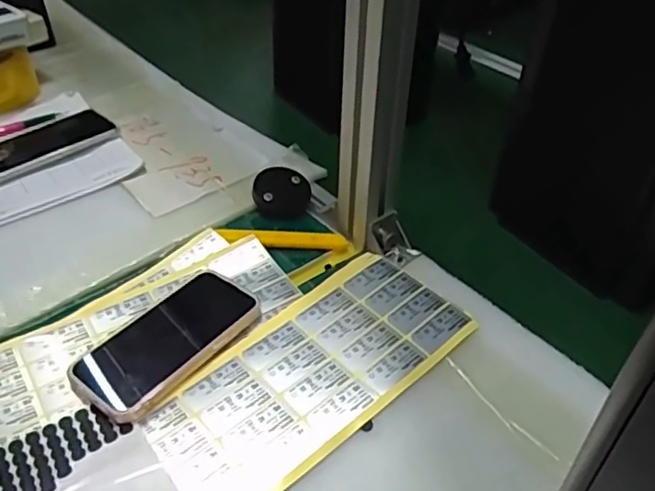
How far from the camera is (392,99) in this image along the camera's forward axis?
0.50m

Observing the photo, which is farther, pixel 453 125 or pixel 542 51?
pixel 453 125

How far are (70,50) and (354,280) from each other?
65.1 cm

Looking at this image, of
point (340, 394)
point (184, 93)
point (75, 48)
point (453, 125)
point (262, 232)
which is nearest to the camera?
point (340, 394)

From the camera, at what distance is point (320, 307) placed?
519 millimetres

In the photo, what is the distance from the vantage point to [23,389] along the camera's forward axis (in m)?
0.46

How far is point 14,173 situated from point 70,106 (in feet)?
0.48

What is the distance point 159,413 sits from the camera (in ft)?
1.45

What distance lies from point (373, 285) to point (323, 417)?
136 millimetres

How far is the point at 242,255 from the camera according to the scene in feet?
1.86

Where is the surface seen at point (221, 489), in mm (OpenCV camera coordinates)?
(-70, 161, 401)

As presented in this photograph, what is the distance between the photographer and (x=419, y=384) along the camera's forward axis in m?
0.47

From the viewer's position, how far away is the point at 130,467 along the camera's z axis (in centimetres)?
39.2

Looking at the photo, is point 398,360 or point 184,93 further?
point 184,93

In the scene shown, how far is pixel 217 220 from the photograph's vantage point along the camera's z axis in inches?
23.84

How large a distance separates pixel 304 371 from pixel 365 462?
0.284ft

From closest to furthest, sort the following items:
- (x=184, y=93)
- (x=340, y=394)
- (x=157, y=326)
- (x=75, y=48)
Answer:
(x=340, y=394)
(x=157, y=326)
(x=184, y=93)
(x=75, y=48)

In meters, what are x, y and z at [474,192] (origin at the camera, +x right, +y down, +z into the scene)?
(0.163, -0.059, 0.677)

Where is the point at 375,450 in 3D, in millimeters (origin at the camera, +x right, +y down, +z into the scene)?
(34, 142, 423)

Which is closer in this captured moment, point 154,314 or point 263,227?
point 154,314

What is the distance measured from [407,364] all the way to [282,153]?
298 millimetres

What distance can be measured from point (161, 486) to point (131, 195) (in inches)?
13.93

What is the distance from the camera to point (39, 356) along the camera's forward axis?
48.1 cm
